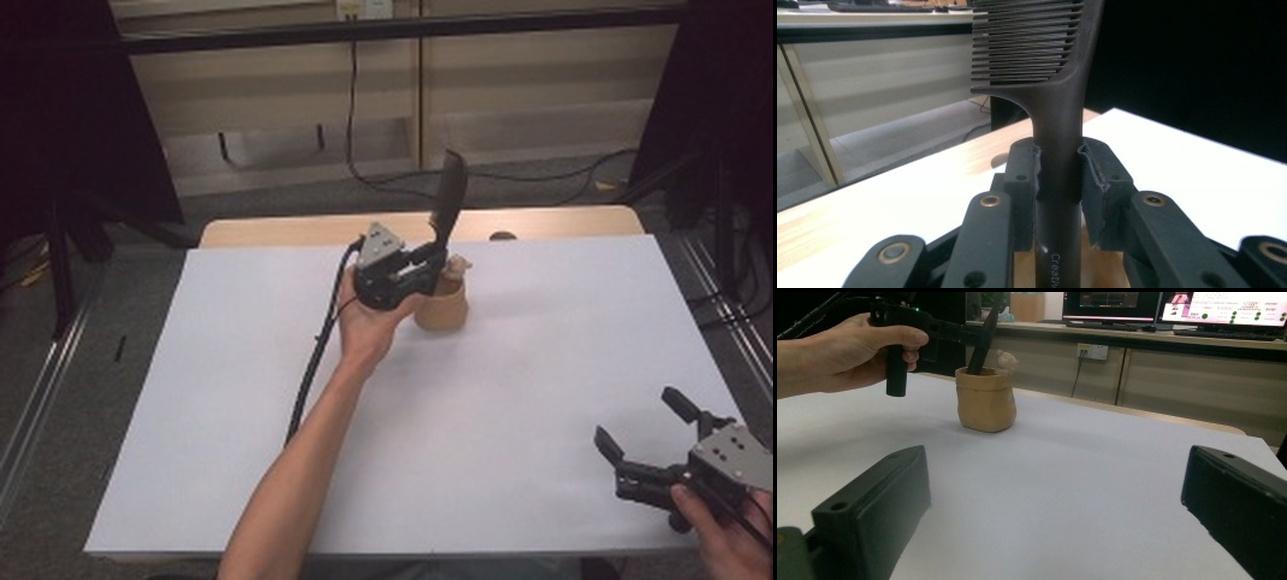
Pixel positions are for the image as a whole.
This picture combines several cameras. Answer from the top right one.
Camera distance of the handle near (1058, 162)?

3.7in

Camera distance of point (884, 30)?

31.6in

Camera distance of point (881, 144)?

59.6in

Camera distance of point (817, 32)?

26.9in

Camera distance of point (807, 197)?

44.4in

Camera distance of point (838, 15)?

37.0in

